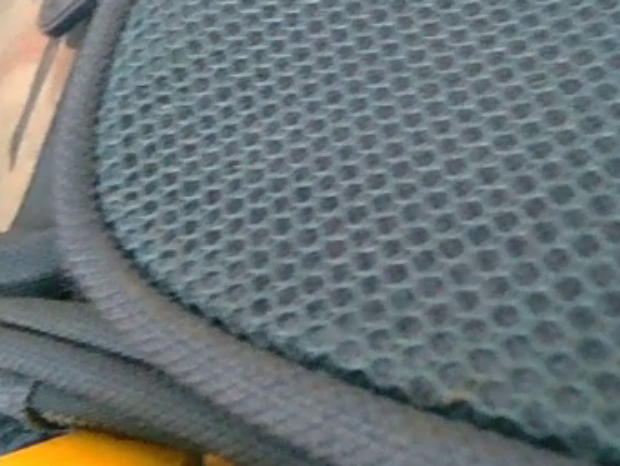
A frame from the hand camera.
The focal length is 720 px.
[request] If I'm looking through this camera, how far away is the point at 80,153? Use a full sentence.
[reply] The estimated depth of the point at 80,153 from the camera is 0.081 m.
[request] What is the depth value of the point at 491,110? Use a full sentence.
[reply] Relative to the camera, the point at 491,110 sits at a depth of 0.070 m.
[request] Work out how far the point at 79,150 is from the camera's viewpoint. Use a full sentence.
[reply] Along the camera's viewing axis, the point at 79,150 is 0.082 m out.
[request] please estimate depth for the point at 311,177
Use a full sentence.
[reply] The z-distance from the camera to the point at 311,177 is 0.073 m.
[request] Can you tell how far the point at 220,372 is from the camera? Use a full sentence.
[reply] The camera is separated from the point at 220,372 by 0.066 m.
